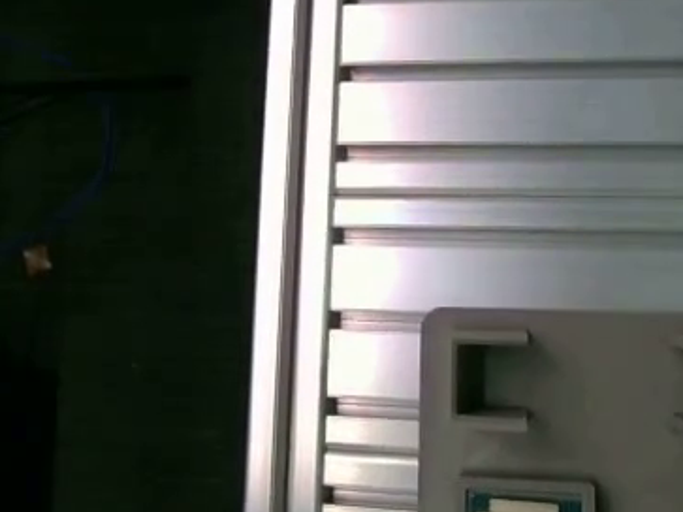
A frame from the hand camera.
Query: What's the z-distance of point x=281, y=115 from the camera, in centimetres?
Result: 35.8 centimetres.
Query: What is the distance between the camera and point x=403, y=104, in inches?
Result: 13.7 inches.
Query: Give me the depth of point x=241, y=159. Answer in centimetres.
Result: 123.4 centimetres.
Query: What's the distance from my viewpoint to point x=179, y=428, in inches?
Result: 48.5 inches.
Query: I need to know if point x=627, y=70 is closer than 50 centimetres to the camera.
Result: Yes.
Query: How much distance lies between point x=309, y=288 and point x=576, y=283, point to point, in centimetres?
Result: 12.2 centimetres.
